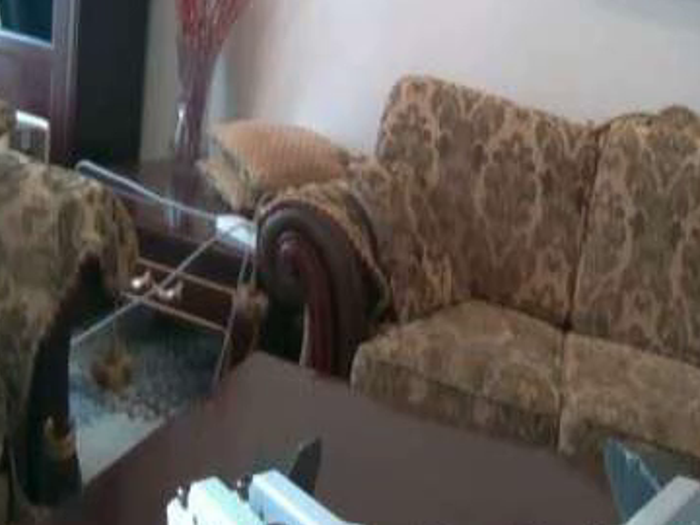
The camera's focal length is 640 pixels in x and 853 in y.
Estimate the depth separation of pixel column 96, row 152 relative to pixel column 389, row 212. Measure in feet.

2.9

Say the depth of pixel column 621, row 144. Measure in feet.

6.5

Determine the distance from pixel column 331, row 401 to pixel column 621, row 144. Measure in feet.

4.4

